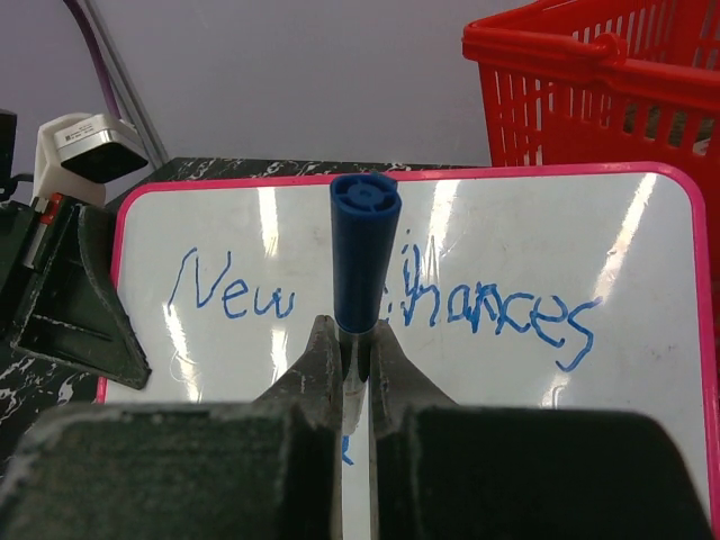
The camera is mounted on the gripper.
is the blue marker located at 362,248 nearer to camera compared to the board located at 641,366
Return a boolean. Answer: True
How much more distant from the viewpoint is point 237,82 than point 172,213? Tell me briefly. Answer: About 0.458 meters.
What is the true 3D distance from the board located at 641,366 to the blue marker located at 362,248? Tell me briefly. Answer: About 0.204 meters apart.
